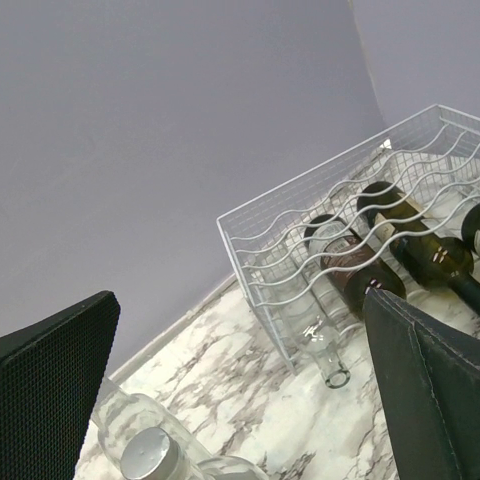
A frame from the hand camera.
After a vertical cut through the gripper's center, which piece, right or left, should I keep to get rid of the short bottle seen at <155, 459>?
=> right
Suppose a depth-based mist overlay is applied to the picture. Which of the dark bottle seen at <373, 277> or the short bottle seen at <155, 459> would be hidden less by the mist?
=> the short bottle
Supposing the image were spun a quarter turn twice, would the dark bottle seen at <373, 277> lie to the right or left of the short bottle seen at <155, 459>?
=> left
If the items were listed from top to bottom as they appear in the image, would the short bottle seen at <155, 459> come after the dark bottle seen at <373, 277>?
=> yes
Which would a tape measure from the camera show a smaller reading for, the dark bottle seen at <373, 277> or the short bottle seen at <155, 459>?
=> the short bottle
